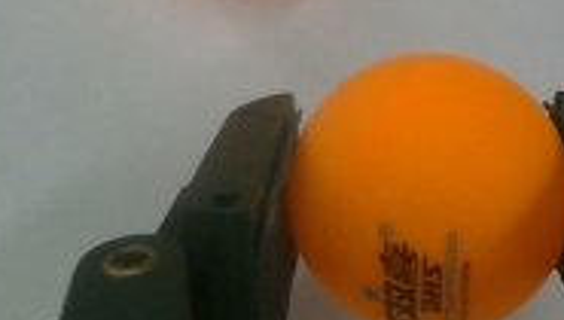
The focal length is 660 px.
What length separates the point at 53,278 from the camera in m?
0.124

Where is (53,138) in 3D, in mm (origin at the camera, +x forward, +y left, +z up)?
(136, 44, 5)

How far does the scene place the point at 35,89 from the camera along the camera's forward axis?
0.140 m

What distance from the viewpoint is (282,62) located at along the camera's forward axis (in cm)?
15.1

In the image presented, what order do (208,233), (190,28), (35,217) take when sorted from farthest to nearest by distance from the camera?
1. (190,28)
2. (35,217)
3. (208,233)

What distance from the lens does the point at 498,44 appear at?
0.161m

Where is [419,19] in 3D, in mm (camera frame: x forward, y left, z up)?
(161, -35, 35)

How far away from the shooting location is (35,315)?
0.121 meters

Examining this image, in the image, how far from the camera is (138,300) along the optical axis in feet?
0.211

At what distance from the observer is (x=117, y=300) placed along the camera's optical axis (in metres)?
0.064

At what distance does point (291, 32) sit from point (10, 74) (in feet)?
0.197

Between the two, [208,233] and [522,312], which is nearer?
[208,233]

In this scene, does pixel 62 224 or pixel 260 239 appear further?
pixel 62 224

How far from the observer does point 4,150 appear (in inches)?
5.27

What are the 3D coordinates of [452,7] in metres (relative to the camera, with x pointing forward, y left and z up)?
(0.164, -0.044, 0.039)

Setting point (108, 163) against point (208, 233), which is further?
point (108, 163)

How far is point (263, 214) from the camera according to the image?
0.074m

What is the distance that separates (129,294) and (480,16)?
12.8 centimetres

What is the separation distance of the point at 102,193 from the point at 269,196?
0.065 m

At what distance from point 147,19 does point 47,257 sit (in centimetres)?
5.6

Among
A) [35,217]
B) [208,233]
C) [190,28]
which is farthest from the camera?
[190,28]
